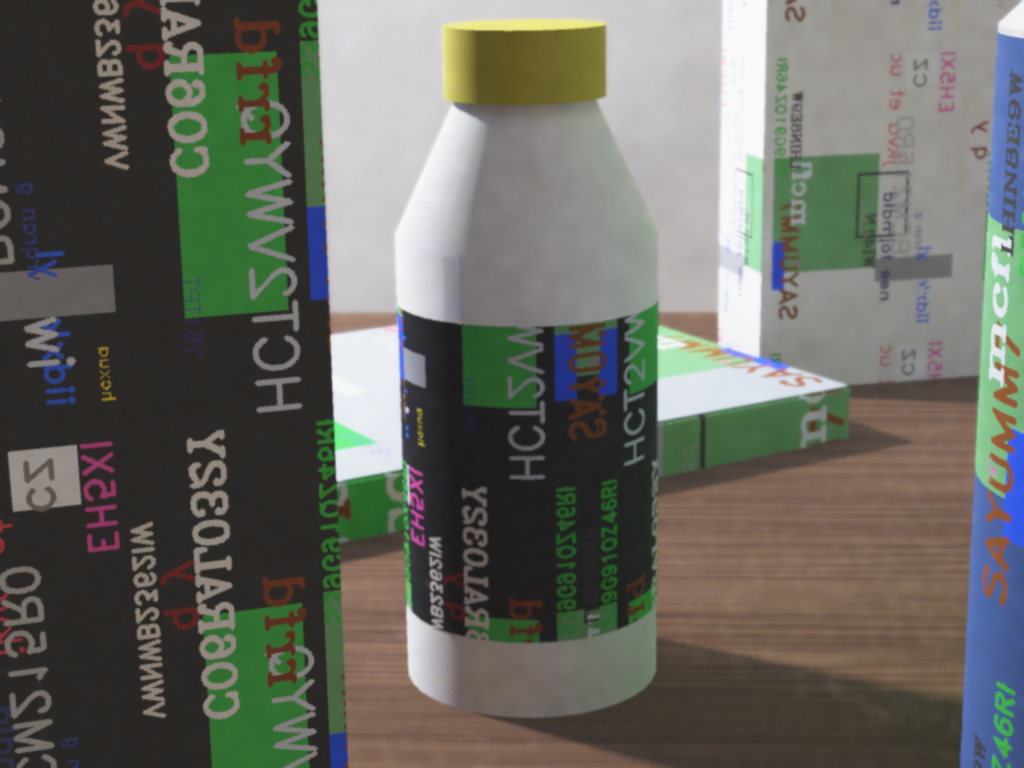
Of the point at column 972, row 449 and the bottle at column 528, row 385, the shallower in depth is the bottle at column 528, row 385.
The distance between the lens and the point at column 714, row 89 is 795 mm.
From where the picture was taken, the point at column 466, row 43 is about 329 mm away.
Of the point at column 624, row 323 and the point at column 292, row 97, nearest the camera position is the point at column 292, row 97.
By my estimate, the point at column 518, row 648 is 344 mm from the camera.
The point at column 563, row 668 has a depth from the camera of 345 mm.
